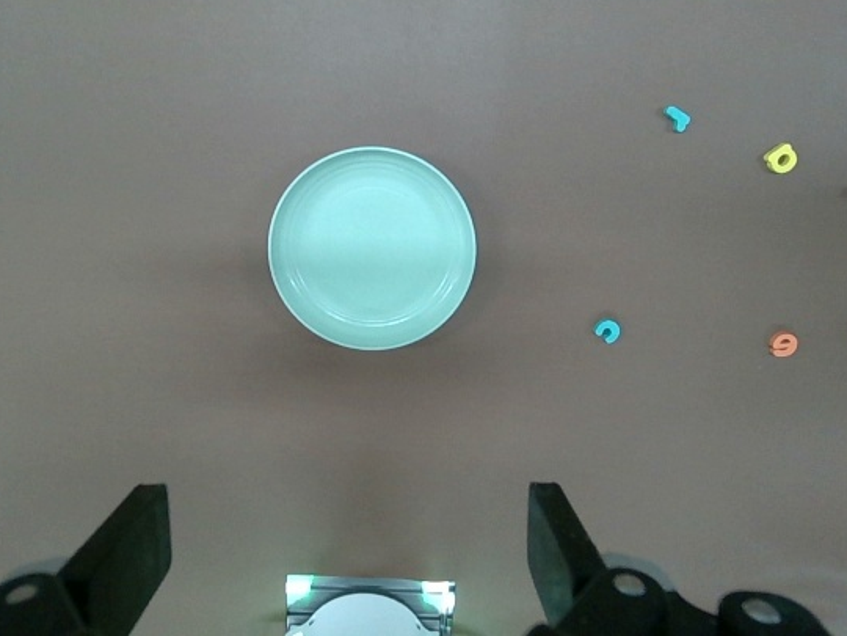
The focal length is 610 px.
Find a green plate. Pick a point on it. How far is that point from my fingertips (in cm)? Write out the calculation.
Where the fingertips would meet: at (350, 496), depth: about 16.4 cm
Green plate: at (372, 248), depth: about 59.7 cm
Ahead = object depth - fingertip depth = 59.7 - 16.4 = 43.3 cm
Right of the fingertips: about -0.6 cm
Down from the fingertips: about -7.9 cm
Straight-line distance = sqrt(ahead^2 + right^2 + down^2) = sqrt(43.3^2 + (-0.6)^2 + (-7.9)^2) = 44.0 cm
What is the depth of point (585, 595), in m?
0.106
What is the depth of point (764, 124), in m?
0.576
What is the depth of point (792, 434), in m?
0.659
